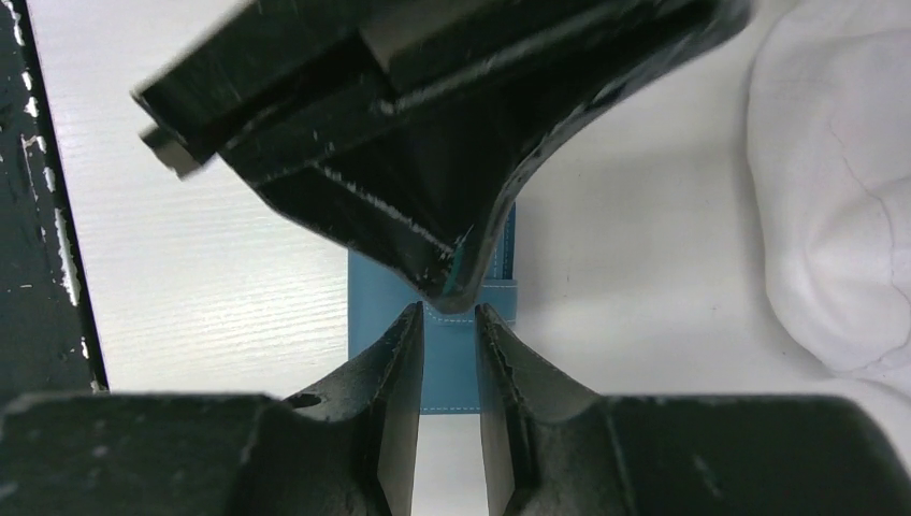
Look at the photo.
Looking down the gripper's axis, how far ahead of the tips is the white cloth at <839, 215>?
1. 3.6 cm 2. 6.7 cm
2. 6.7 cm
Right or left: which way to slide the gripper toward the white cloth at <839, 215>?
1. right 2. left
1. right
